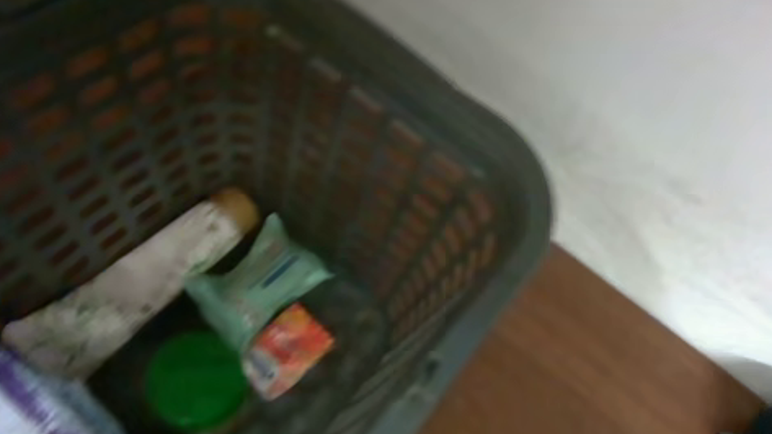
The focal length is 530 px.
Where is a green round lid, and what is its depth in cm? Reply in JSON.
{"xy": [196, 387], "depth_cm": 37.1}
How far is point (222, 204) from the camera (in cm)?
47.3
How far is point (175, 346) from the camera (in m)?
0.377
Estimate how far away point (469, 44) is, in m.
0.540
